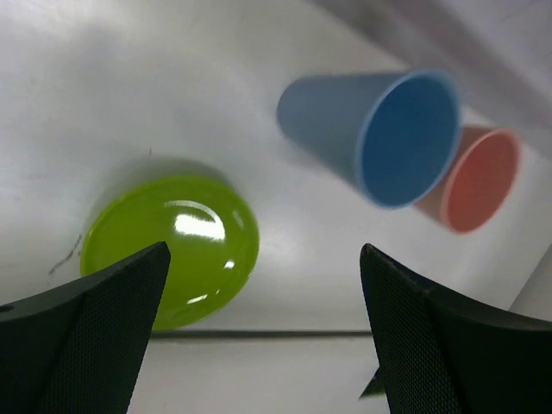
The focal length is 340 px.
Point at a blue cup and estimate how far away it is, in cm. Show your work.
Location: (384, 129)
Opposite edges: (298, 145), (459, 136)
Apparent span = √((459 − 298)² + (145 − 136)²) = 161 px
Physical span ≈ 11.7 cm
Distance = focal length × physical span / apparent span = 340 × 11.7 / 161 = 24.7 cm
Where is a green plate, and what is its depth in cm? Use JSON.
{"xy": [205, 224], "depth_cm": 29.8}
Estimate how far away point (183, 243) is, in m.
0.30
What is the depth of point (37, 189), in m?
0.23
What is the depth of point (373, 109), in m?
0.18
